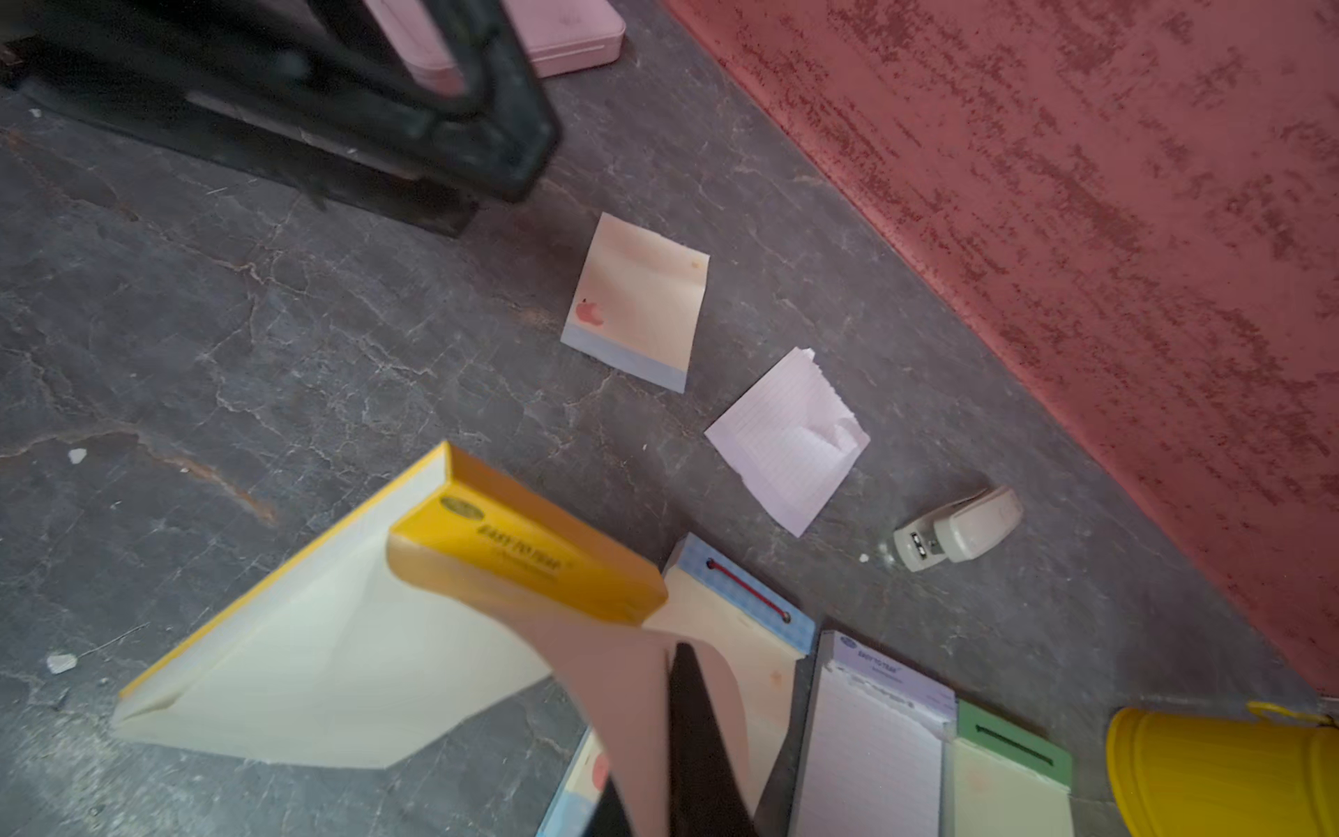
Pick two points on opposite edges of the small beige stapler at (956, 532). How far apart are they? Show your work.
Real size ≈ 9.8 cm
Edge pixels: (900, 555), (1021, 508)
Apparent size = √((1021 - 900)² + (555 - 508)²) = 130 px
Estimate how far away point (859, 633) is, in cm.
30.4
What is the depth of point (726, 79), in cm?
48.8
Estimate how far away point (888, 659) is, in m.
0.29
